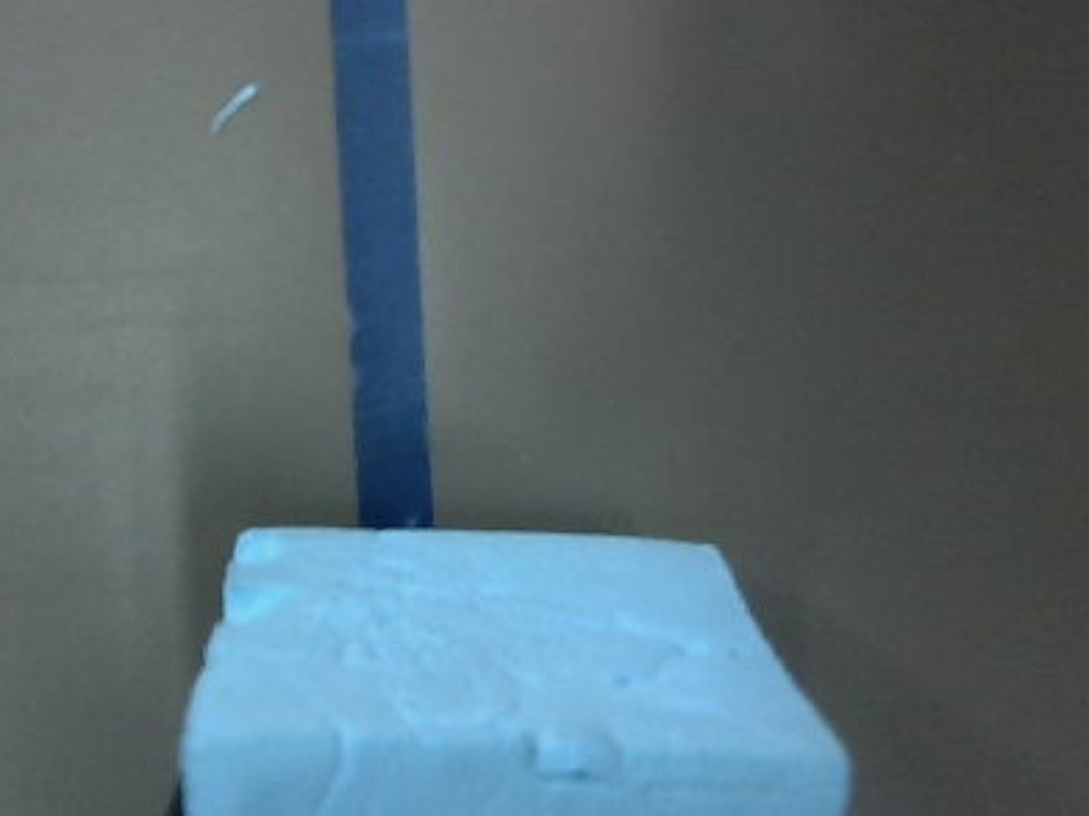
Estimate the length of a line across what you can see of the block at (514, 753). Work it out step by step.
Physical span ≈ 5.8 cm
Endpoints: (181, 753), (843, 753)
Span in the image = 843 - 181 = 662 px
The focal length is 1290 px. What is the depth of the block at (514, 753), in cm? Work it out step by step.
Distance from the camera = focal length · physical span / span in the image = 1290 · 5.8 / 662 = 11.3 cm
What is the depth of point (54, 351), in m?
0.170
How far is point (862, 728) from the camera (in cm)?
17.7
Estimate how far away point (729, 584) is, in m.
0.144
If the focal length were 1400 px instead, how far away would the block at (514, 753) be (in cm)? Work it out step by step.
Distance from the camera = focal length · physical span / span in the image = 1400 · 5.8 / 662 = 12.3 cm
